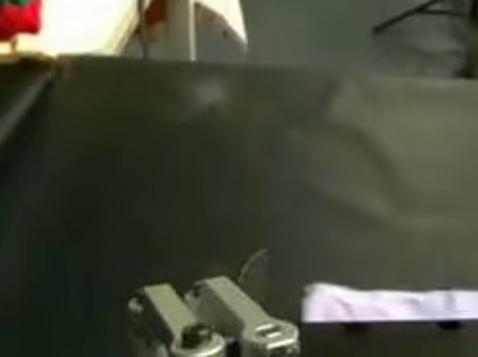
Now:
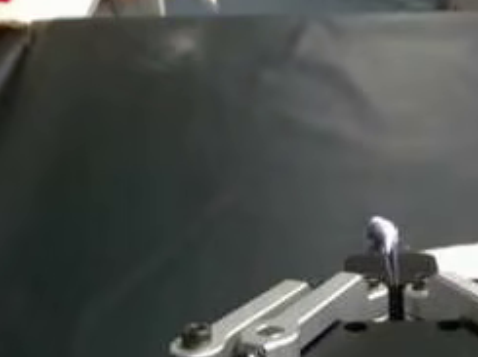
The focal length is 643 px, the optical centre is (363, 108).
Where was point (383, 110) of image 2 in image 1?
[416, 185]
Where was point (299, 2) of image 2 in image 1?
[328, 46]
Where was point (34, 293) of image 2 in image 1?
out of view
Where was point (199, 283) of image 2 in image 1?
out of view
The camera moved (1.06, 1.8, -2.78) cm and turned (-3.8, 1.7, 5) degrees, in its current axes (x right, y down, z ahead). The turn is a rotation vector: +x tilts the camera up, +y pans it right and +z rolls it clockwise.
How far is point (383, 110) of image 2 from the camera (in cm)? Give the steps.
Match in image 1: (416, 185)
Lens distortion: small
Corrected for the turn = (416, 185) rotated by (3.8, -1.7, -5) degrees = (401, 138)
Parallax in y = 138 - 110 = 28 px
Pixels from centre = 138 - 108 = 30 px
Depth = (focal length × move down - pixels from centre × move ahead) / parallax = (643 × 1.8 - 30 × (-2.78)) / 28 = (1157.4 - (-83.4)) / 28 = 1240.8 / 28 = 44.3 cm
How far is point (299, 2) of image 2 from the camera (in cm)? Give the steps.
Match in image 1: (328, 46)
Lens distortion: small
Corrected for the turn = (328, 46) rotated by (3.8, -1.7, -5) degrees = (301, 7)
Parallax in y = 7 - 2 = 5 px, too small to triangulate
Estimated depth ≈ 228.0 cm
